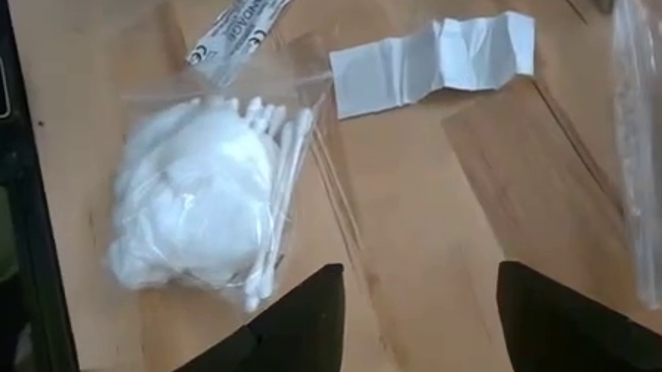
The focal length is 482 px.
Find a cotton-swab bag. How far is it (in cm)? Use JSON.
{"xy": [198, 205], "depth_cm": 16.9}
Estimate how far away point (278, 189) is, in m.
0.182
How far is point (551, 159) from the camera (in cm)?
16.3
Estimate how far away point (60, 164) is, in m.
0.229
